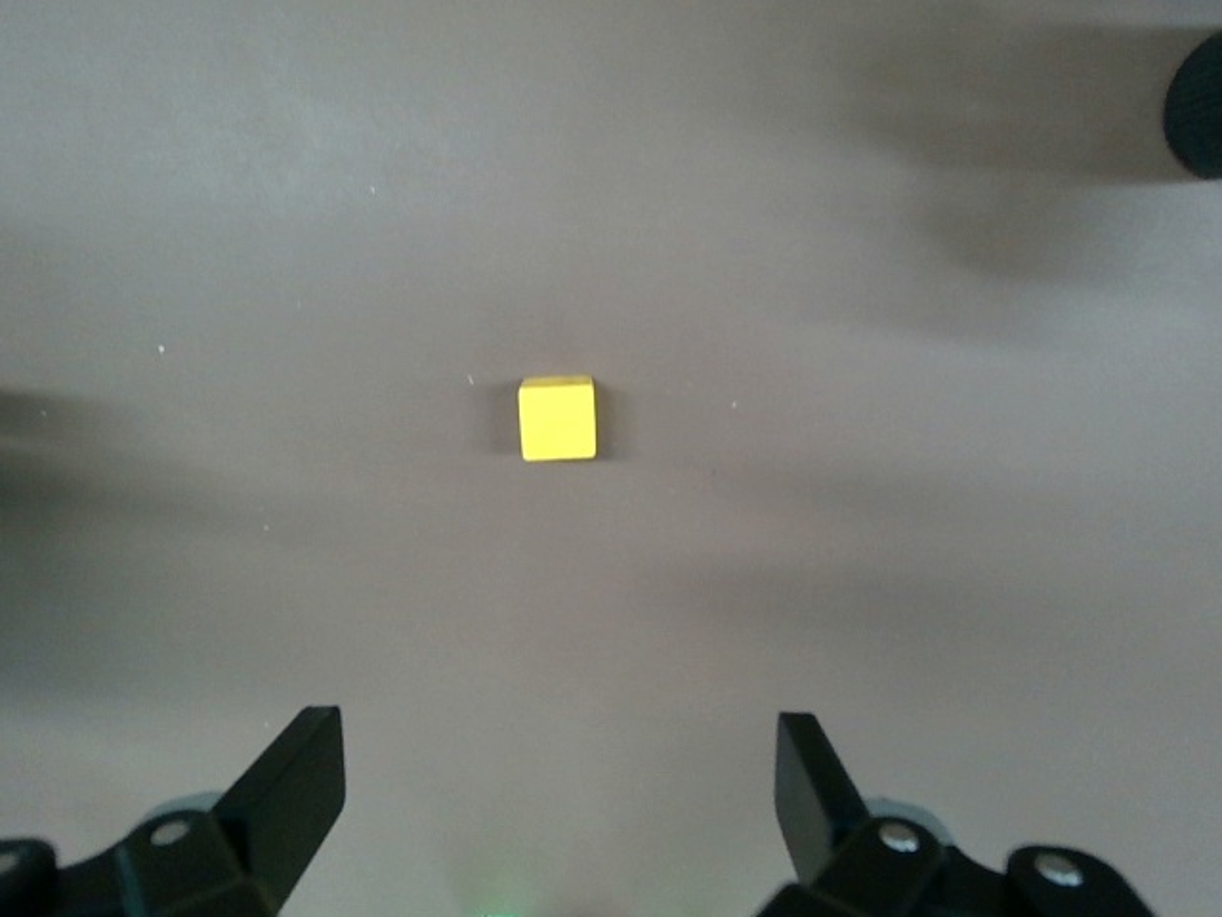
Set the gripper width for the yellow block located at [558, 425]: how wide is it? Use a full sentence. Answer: The yellow block located at [558, 425] is approximately 4.9 centimetres in width.
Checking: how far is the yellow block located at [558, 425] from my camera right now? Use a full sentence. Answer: The camera's distance to the yellow block located at [558, 425] comes out to 49.1 centimetres.
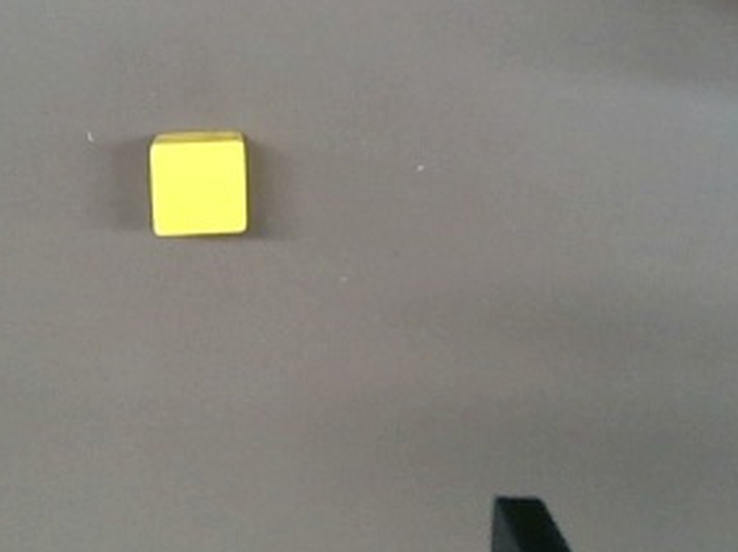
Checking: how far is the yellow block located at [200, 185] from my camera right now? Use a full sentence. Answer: The camera's distance to the yellow block located at [200, 185] comes out to 53.2 centimetres.
